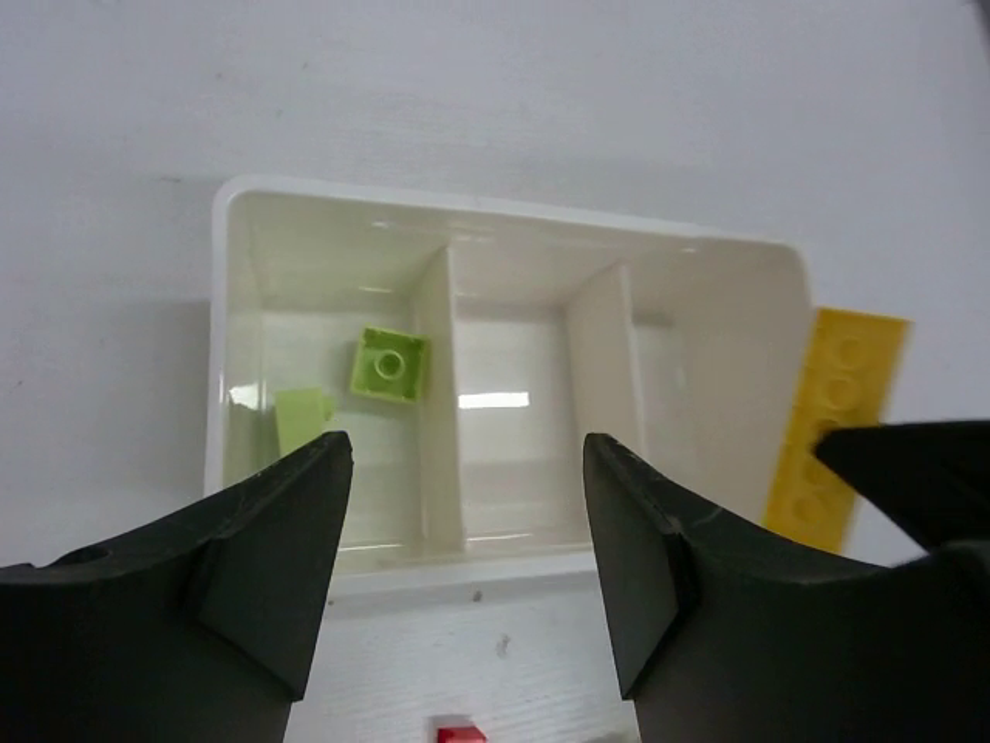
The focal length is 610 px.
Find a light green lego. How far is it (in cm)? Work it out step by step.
Position in the image: (303, 410)
Edges: (276, 424), (330, 418)
Apparent size = sqrt((330 - 276)**2 + (424 - 418)**2) = 54 px
Physical size ~ 2.2 cm
Distance from the camera = focal length * physical size / apparent size = 610 * 2.2 / 54 = 24.9 cm
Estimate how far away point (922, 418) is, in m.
0.436
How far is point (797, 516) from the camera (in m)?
0.243
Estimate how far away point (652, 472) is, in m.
0.115
